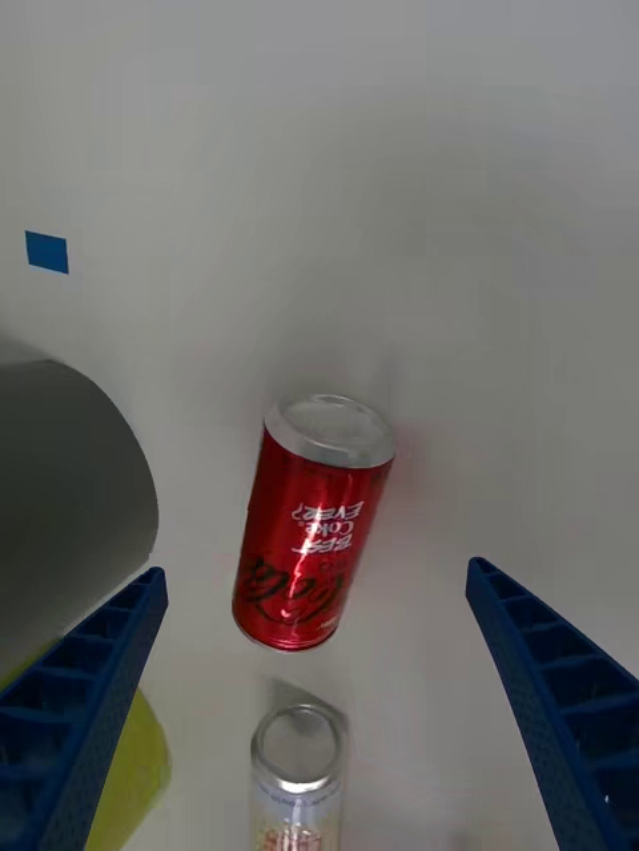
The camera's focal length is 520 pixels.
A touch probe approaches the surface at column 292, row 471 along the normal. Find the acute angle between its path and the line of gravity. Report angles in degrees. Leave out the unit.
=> 3
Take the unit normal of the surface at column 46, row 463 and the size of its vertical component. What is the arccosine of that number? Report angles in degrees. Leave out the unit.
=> 85
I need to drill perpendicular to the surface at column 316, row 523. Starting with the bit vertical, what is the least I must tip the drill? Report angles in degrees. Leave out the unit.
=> 30
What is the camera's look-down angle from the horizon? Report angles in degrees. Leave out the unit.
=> 54
